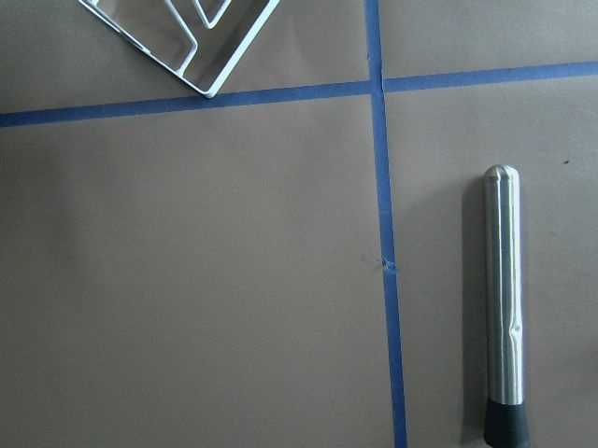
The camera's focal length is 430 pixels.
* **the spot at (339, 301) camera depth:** 33 cm
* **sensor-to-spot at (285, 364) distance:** 34 cm
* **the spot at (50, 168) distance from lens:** 33 cm
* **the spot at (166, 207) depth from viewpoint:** 33 cm
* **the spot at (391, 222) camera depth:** 33 cm
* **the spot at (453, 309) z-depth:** 33 cm
